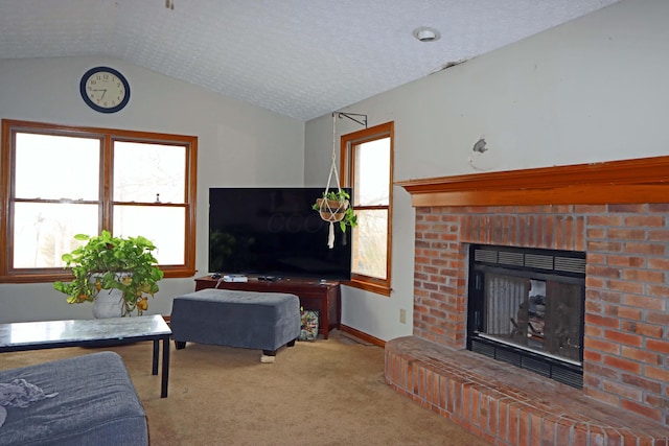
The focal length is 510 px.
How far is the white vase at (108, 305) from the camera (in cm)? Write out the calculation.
Opposite edges: (93, 303), (123, 303)
Physical size: about 23.1 cm
Size in the image = 123 - 93 = 30 px
Distance from the camera = focal length * physical size / size in the image = 510 * 23.1 / 30 = 392.7 cm
